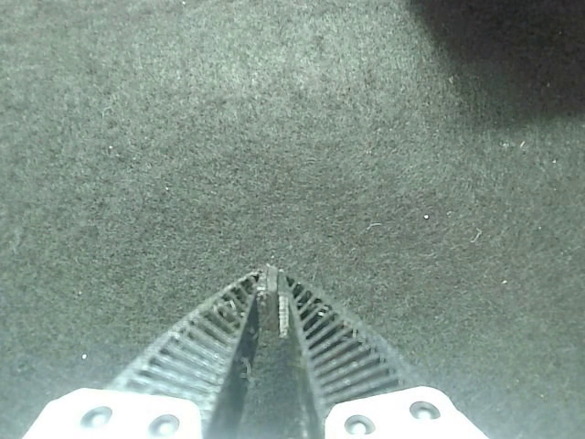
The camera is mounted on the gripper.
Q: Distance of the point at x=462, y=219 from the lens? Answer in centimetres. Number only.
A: 14.1
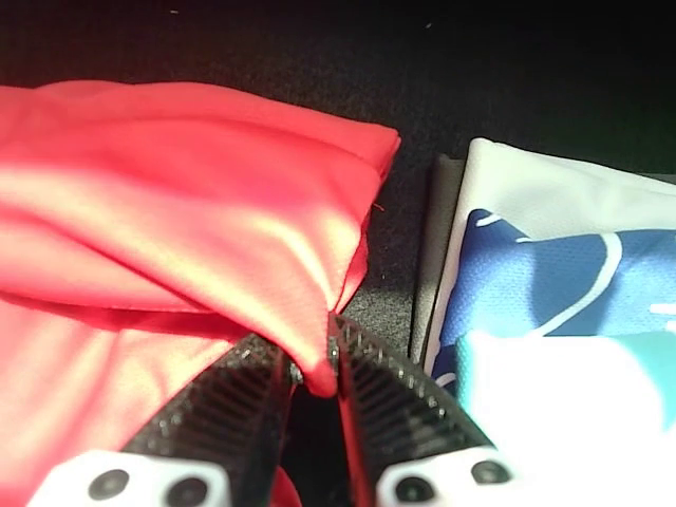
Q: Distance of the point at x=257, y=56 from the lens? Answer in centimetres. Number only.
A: 17.6
